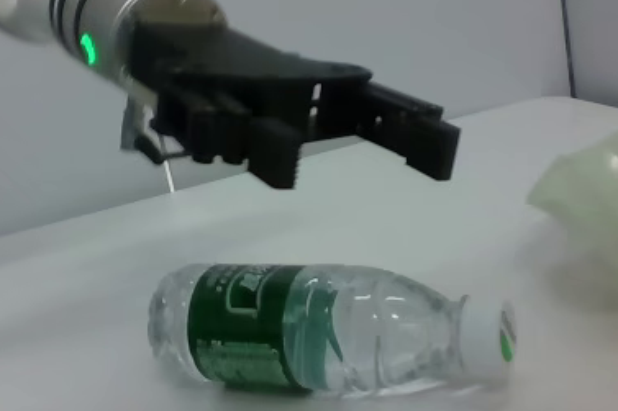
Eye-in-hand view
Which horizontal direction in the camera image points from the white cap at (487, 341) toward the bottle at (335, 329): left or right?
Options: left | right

left

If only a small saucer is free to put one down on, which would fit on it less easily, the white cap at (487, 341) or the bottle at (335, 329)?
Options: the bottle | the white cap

the bottle

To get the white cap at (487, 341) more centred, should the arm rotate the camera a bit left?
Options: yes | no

no

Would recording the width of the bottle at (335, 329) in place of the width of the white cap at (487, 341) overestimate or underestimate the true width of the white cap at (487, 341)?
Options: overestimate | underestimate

overestimate

